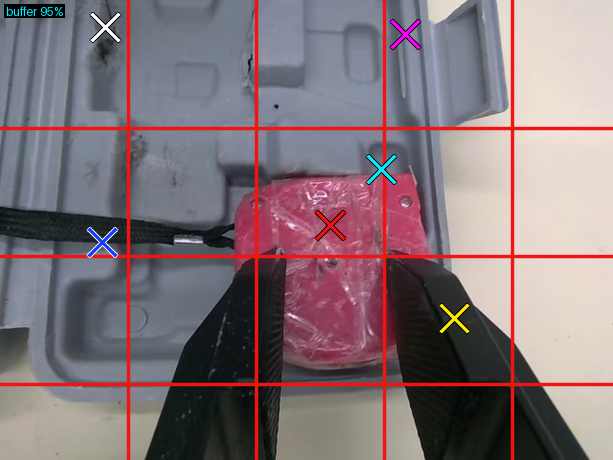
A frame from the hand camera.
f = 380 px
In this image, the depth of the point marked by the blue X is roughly 11.1 centimetres.
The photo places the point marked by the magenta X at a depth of 13.8 centimetres.
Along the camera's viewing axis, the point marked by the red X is 11.1 centimetres out.
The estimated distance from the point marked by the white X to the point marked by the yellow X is 13.9 centimetres.
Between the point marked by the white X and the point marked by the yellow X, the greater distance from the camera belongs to the point marked by the white X.
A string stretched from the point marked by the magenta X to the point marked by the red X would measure 8.1 centimetres.
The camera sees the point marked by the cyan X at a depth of 13.5 centimetres.
